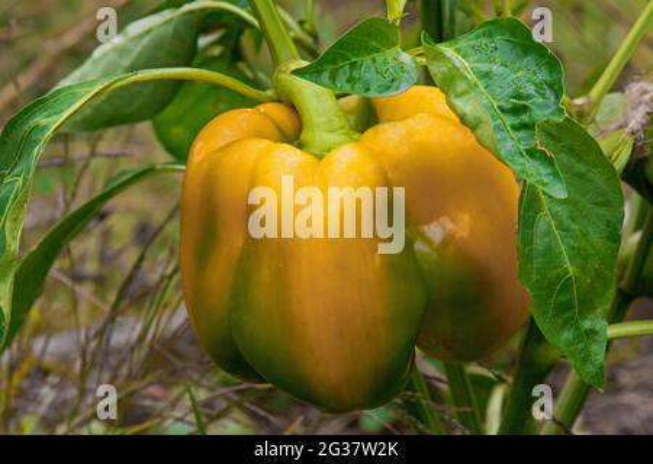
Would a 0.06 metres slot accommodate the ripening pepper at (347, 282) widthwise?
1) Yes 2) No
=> 2
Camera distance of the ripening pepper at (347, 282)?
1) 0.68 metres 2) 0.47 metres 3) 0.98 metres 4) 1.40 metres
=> 2
